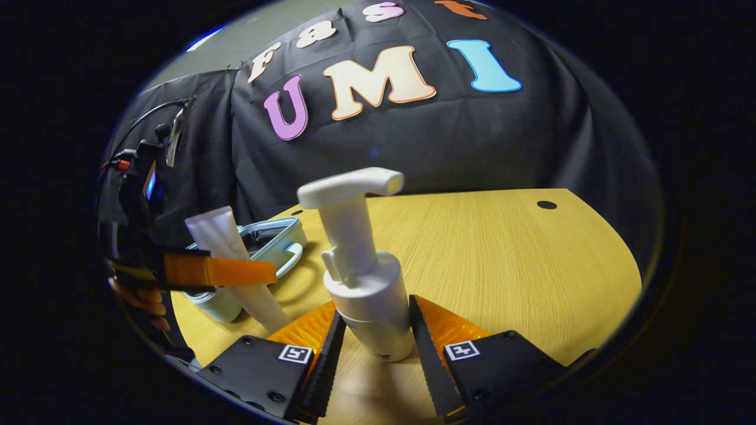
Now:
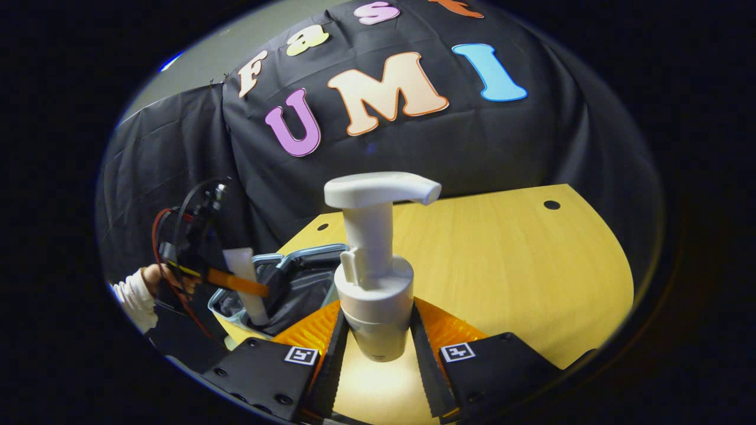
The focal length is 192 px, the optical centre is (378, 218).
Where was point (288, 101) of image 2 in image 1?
[285, 87]
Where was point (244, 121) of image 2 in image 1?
[246, 104]
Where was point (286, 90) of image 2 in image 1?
[287, 77]
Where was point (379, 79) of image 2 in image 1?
[370, 68]
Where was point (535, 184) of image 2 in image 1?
[533, 179]
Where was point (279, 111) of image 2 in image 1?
[276, 96]
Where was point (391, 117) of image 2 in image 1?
[375, 103]
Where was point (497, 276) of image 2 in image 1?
[461, 269]
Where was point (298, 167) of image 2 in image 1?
[285, 151]
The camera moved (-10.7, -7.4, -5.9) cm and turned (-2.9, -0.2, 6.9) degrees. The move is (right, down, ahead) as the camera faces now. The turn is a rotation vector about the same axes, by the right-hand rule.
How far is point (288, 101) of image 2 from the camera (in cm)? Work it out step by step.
In image 1: (285, 87)
Lens distortion: too large to triangulate
Depth by eye ≈ 63.1 cm
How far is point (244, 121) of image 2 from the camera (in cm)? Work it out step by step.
In image 1: (246, 104)
Lens distortion: too large to triangulate
Depth by eye ≈ 78.5 cm
